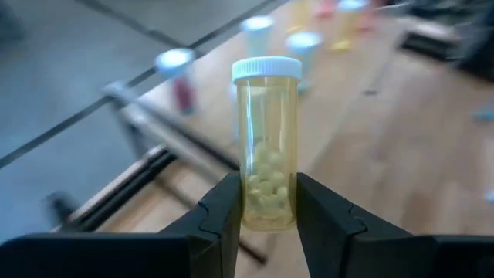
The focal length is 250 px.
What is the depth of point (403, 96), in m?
0.499
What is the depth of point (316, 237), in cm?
7.8
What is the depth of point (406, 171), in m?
0.390
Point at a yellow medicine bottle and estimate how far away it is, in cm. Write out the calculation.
Location: (268, 154)
Opposite edges: (266, 56), (266, 231)
Size in pixels = 231 - 56 = 175 px
Physical size ~ 6.5 cm
Depth = focal length * physical size / size in pixels = 250 * 6.5 / 175 = 9.3 cm
